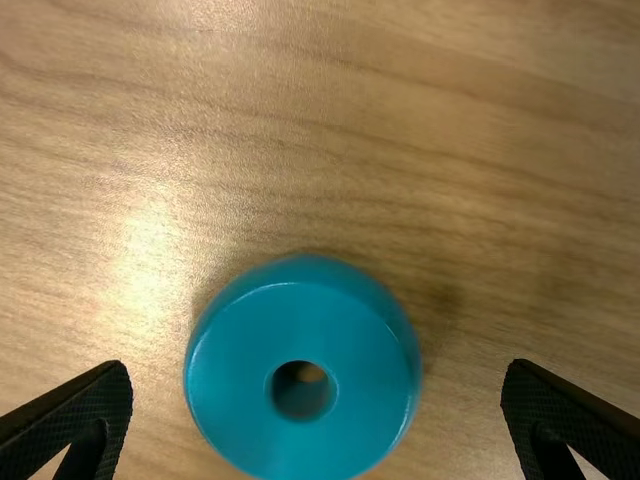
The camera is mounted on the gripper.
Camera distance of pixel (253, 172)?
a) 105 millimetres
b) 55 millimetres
a
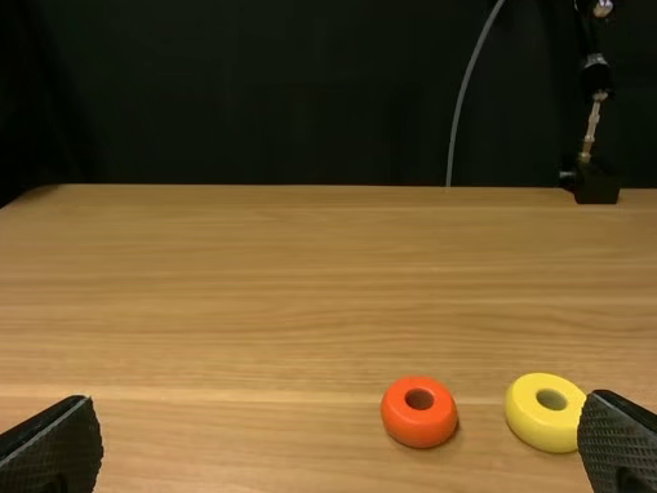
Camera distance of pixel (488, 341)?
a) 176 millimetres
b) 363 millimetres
b
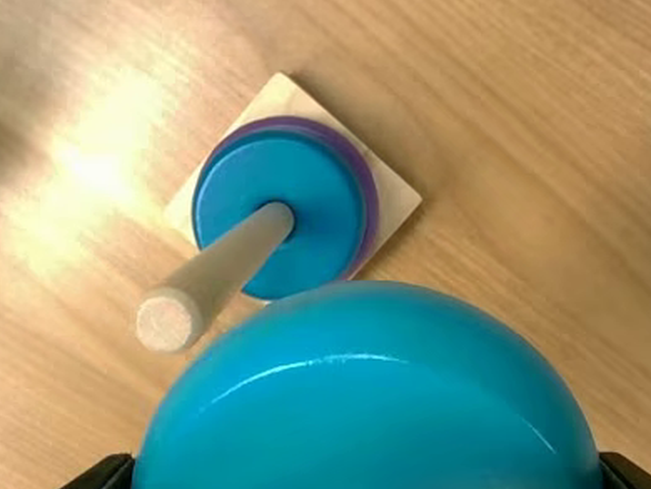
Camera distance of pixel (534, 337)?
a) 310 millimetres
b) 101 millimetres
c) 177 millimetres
a
